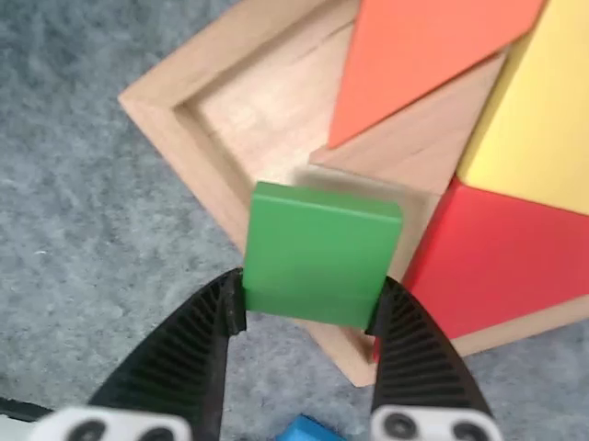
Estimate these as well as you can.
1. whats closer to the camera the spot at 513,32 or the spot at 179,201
spot at 513,32
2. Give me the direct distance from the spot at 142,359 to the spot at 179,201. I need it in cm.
5.3
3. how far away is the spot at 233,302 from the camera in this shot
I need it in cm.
10.9
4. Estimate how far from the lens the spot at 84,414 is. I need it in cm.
7.2
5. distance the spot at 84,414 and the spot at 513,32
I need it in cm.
11.1
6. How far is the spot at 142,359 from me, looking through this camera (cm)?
8.8
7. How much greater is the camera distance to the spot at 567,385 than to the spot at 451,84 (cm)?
6.0
